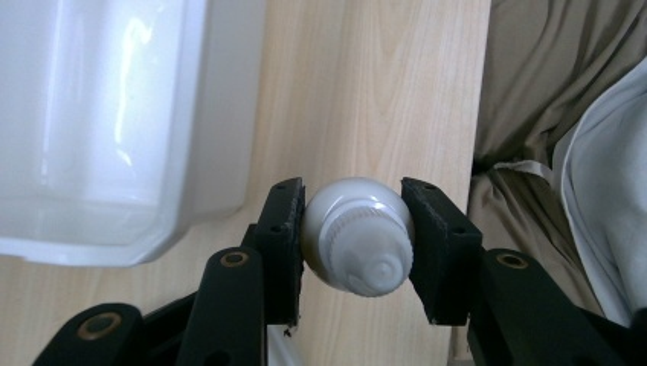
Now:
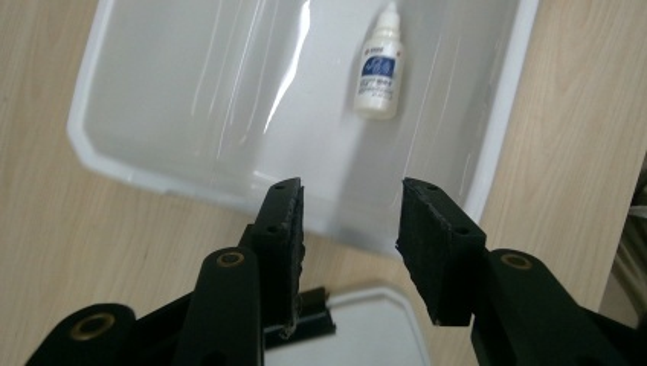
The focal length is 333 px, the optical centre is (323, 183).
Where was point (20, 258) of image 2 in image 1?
out of view
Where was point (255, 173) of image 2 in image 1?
[90, 191]
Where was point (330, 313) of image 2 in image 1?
hidden
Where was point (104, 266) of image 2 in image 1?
out of view
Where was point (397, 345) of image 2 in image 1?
hidden
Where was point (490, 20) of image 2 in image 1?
out of view
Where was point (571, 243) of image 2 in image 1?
hidden
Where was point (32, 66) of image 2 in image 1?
out of view
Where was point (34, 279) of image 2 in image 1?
out of view
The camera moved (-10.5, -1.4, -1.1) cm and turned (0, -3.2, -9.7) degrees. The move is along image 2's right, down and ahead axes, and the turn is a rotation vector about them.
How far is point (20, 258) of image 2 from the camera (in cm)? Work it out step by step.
Same point in image 1: out of view, so can't triangulate
Depth by eye ≈ 28.7 cm
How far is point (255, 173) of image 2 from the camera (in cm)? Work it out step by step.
Same point in image 1: (90, 191)
Lens distortion: small
Without the rotation = (90, 191) rotated by (0, 3.2, 9.7) degrees = (118, 154)
Parallax in x = 118 - 255 = -137 px
Pixels from centre = 118 - 323 = -205 px
Depth = (focal length · move right - pixels from centre · move ahead) / parallax = (333 · (-10.5) - (-205) · (-1.1)) / (-137) = (-3496.5 - 225.5) / (-137) = -3722 / (-137) = 27.2 cm
